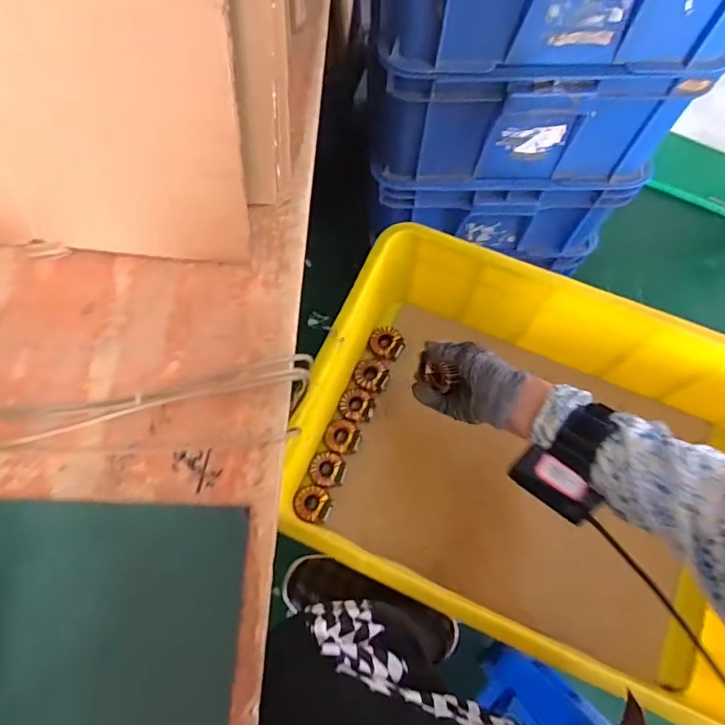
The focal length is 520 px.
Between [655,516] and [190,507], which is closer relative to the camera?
[190,507]

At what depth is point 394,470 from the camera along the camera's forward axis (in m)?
0.77

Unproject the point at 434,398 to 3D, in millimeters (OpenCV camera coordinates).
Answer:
(75, 39, 550)

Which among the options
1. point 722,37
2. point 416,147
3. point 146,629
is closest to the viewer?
point 146,629

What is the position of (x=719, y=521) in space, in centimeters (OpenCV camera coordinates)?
(23.7, 10.6, 35.1)

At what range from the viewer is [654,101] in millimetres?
648

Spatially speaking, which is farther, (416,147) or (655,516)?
(416,147)

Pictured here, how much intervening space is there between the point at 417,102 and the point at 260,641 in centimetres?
59.5

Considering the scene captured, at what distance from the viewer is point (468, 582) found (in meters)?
0.72

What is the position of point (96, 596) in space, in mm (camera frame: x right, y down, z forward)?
(-153, 134, 288)

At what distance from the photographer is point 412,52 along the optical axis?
588 millimetres

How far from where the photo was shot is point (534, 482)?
42.1cm

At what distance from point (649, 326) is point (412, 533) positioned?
1.370 ft

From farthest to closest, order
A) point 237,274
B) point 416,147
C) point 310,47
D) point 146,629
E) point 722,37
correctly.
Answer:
point 416,147, point 722,37, point 310,47, point 237,274, point 146,629

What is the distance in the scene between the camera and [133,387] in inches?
13.00

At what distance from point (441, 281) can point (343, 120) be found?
644 mm

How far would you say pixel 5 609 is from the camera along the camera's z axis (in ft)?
0.92

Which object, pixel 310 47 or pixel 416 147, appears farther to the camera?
pixel 416 147

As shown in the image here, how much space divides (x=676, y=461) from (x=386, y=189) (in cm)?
56.4

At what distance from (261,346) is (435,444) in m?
0.46

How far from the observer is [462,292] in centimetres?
75.1

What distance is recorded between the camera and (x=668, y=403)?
786 millimetres

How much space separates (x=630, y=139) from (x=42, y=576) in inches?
31.43
